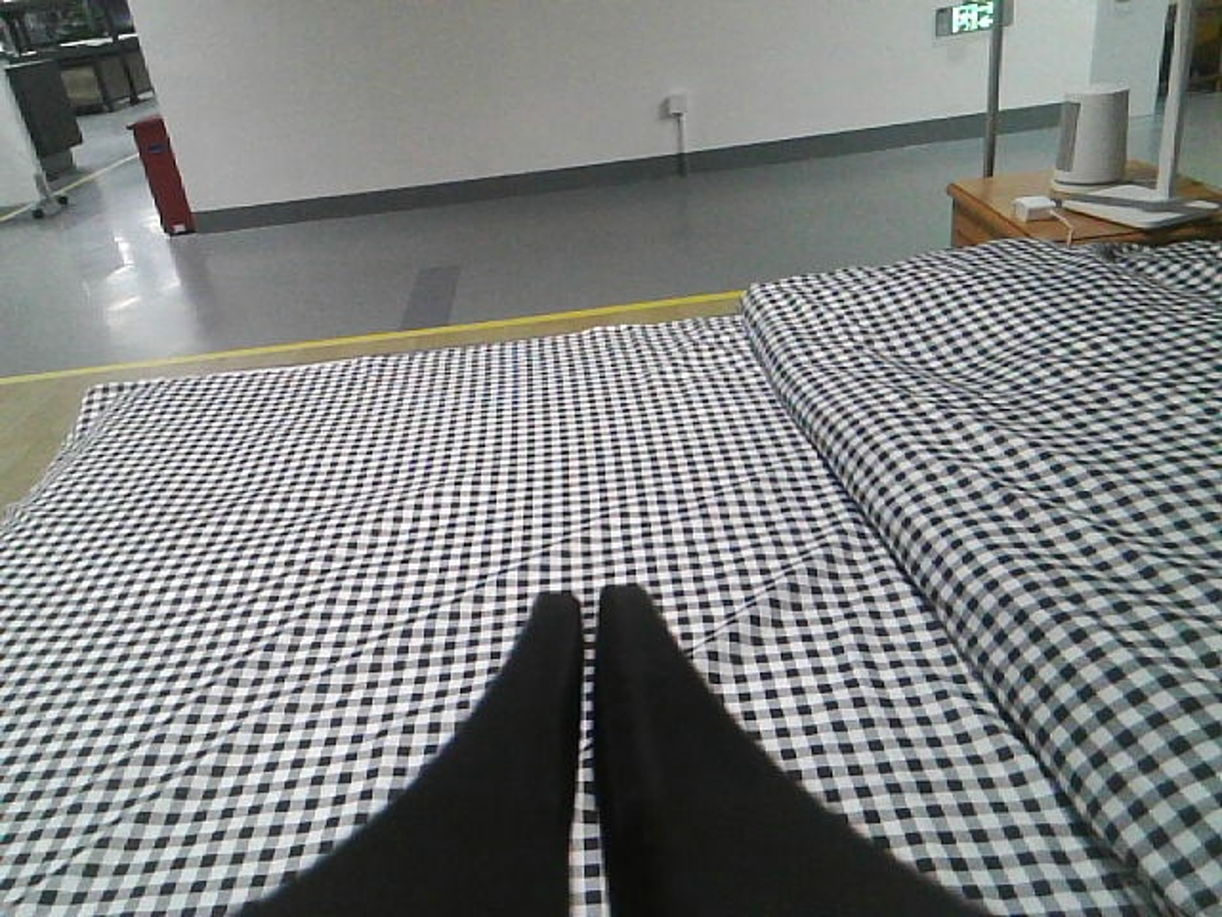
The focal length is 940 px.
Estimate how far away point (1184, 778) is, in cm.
53.4
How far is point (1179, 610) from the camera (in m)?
0.644
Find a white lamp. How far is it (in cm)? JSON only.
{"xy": [1131, 205], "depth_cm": 169.7}
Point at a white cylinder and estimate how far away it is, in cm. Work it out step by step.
Position in the image: (1093, 153)
Edge pixels: (1089, 184), (1095, 85)
Size in the image = sqrt((1095 - 1089)^2 + (184 - 85)^2) = 99 px
True size: about 18.1 cm
Depth = focal length * true size / size in the image = 940 * 18.1 / 99 = 171.9 cm
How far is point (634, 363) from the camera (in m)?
1.370
